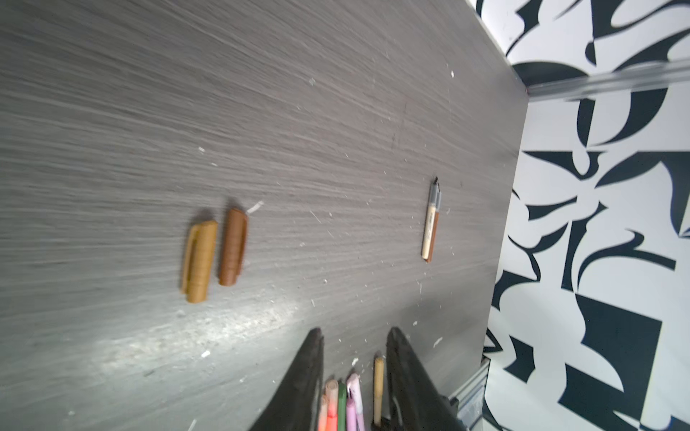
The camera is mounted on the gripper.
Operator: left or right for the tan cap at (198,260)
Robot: Left.
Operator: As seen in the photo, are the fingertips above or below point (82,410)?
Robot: Above.
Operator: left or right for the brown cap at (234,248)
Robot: Left.
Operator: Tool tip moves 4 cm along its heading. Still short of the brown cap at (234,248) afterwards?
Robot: Yes.
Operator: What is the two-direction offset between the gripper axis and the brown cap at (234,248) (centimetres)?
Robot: 9.2 cm left / 2.5 cm down.
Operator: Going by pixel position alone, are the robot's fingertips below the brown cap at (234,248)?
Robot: Yes.
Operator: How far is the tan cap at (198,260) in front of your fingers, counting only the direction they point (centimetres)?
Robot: 7.9 cm.
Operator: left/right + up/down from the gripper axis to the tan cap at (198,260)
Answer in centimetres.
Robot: 11.2 cm left / 2.5 cm down.
